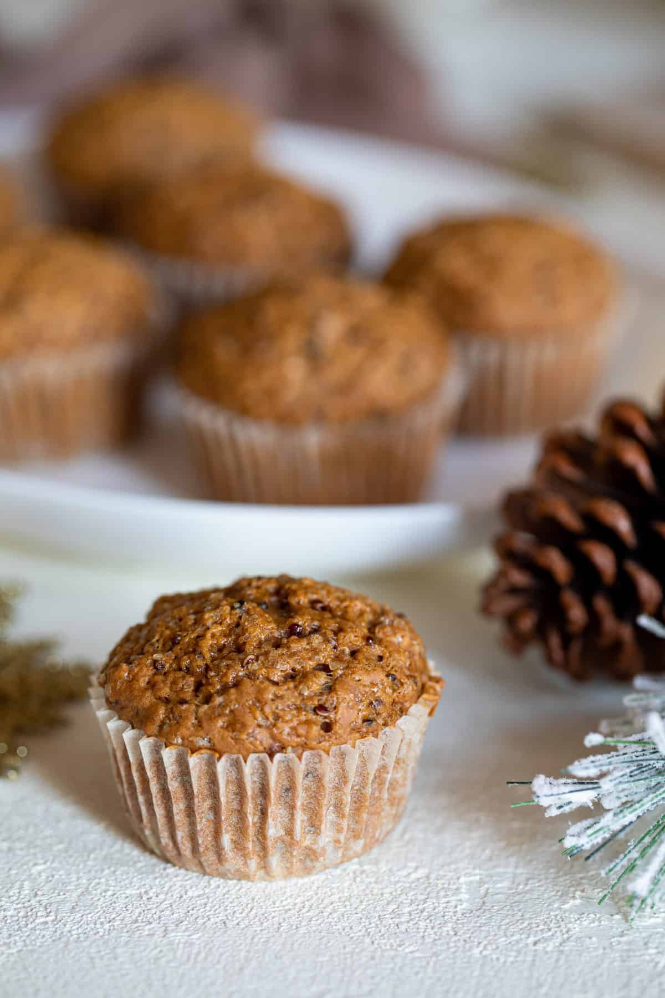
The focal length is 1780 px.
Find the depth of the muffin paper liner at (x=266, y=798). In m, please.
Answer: 0.362 m
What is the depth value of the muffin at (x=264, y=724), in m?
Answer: 0.357 m
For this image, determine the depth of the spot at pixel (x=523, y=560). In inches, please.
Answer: 16.8 in
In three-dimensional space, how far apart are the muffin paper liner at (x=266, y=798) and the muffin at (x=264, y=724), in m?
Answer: 0.016 m
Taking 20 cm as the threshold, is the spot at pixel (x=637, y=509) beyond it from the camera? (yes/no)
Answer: Yes
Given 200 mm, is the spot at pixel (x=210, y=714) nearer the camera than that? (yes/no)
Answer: No
